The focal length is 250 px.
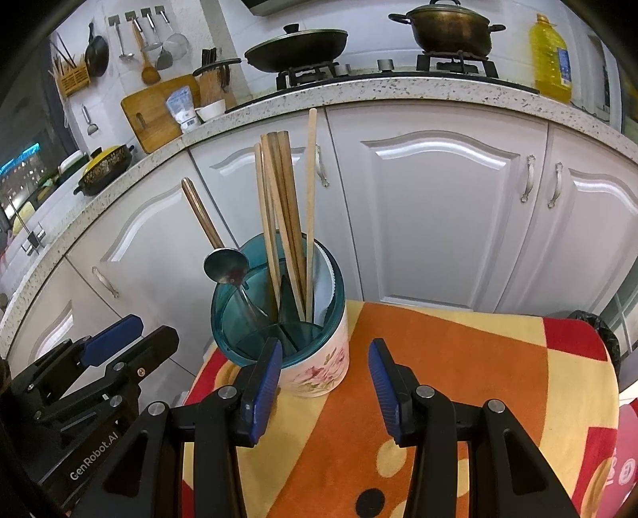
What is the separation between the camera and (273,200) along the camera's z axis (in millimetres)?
193

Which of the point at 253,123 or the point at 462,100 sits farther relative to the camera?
the point at 253,123

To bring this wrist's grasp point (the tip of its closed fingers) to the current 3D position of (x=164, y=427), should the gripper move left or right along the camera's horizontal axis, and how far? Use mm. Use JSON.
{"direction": "left", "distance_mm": 51}

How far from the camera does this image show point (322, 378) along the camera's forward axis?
21.0 cm

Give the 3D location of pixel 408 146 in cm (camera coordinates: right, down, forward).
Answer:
(16.7, -26.2, 39.7)

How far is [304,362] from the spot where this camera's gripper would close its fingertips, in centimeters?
4.6

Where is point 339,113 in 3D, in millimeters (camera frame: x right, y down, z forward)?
(35, -329, 392)

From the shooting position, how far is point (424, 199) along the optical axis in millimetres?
472

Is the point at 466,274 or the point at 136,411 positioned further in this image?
the point at 466,274

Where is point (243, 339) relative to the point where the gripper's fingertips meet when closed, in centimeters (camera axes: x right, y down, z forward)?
(-7.5, 1.7, 9.0)

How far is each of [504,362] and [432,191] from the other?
1.204 feet

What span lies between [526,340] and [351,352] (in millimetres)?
226

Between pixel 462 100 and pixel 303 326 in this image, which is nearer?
pixel 303 326

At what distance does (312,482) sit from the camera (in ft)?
0.612

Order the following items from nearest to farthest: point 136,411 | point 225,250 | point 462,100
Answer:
1. point 136,411
2. point 225,250
3. point 462,100

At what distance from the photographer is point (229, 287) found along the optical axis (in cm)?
22.1

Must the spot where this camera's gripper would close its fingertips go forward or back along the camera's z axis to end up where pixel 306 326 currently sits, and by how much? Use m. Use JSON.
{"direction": "forward", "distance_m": 0.099}

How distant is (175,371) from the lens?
0.654 metres

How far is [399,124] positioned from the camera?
0.368 metres

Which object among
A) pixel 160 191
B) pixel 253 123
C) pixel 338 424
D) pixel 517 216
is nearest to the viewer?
pixel 338 424

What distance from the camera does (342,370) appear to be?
0.239 metres

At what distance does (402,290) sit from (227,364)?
570 mm

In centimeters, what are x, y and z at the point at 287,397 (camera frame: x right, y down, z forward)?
(-3.9, 13.1, 26.0)

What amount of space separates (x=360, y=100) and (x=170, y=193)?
1.805ft

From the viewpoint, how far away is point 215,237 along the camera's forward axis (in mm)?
203

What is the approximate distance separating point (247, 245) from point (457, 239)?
1.593 feet

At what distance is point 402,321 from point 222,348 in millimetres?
210
